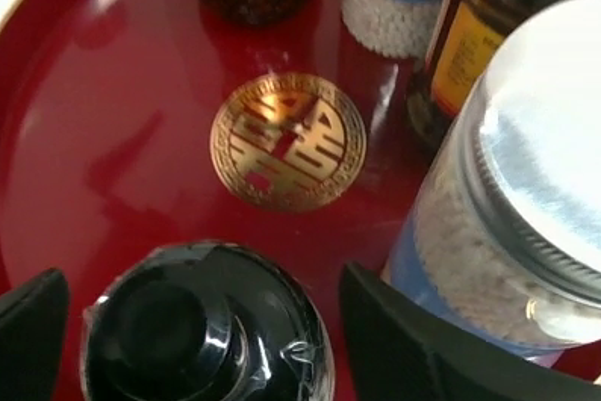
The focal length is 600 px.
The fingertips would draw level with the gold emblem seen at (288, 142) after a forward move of 4.5 in.
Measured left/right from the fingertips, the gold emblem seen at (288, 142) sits 1.4 in to the right.
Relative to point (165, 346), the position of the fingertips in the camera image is higher.
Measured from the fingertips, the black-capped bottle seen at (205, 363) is 2.0 in away.
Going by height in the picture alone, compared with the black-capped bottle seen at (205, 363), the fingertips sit higher.
